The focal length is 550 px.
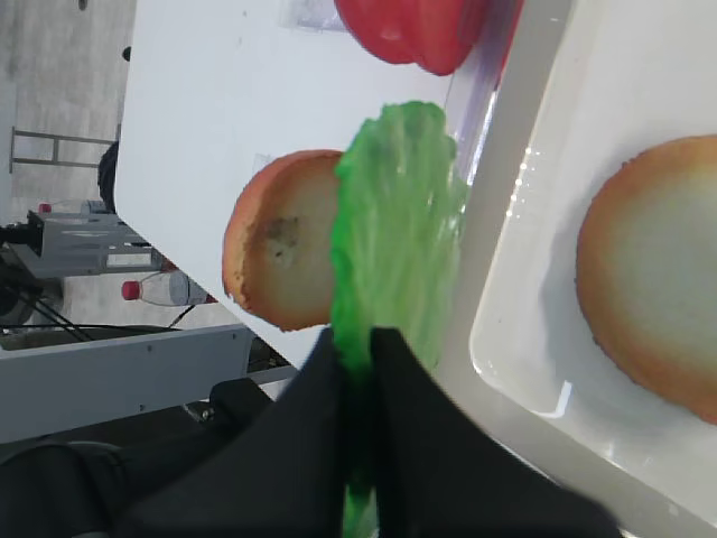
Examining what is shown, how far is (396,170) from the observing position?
0.129 meters

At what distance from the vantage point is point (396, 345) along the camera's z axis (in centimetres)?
10.7

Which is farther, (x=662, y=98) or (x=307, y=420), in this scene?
(x=662, y=98)

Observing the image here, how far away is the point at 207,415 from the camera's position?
0.431m

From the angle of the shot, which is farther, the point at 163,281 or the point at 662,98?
the point at 163,281

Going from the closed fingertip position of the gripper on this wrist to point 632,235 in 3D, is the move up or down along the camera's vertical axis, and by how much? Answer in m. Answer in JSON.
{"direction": "up", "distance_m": 0.031}

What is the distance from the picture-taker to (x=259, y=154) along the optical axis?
0.405 meters

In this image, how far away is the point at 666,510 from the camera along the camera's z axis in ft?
0.682

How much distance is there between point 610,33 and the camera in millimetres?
226

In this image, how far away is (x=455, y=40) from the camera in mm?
238

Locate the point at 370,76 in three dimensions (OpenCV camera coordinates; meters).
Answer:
(0.005, -0.104, 0.325)

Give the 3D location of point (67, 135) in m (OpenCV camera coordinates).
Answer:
(-1.753, -0.697, 3.289)

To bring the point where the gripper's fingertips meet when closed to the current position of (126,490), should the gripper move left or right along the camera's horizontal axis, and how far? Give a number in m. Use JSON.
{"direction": "left", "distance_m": 0.145}

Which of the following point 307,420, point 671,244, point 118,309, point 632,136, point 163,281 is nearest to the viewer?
point 307,420

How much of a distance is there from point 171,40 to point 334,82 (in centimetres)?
23.3

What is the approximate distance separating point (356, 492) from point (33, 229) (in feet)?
3.786

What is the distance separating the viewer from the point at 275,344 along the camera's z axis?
392 mm

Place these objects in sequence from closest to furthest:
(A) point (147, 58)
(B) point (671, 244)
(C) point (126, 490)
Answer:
(B) point (671, 244)
(C) point (126, 490)
(A) point (147, 58)

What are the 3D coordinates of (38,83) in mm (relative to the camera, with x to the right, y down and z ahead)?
(-2112, -1100, 3604)

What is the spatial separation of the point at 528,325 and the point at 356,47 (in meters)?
0.194

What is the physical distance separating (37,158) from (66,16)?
86.6 centimetres

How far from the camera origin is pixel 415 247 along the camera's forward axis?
13.8cm

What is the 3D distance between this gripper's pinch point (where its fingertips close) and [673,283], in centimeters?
13.1

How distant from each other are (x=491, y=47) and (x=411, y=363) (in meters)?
0.201

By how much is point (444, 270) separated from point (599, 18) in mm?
145

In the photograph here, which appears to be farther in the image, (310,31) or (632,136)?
(310,31)

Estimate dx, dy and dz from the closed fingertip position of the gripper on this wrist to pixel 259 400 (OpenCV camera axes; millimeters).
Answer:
(-78, 89, 297)
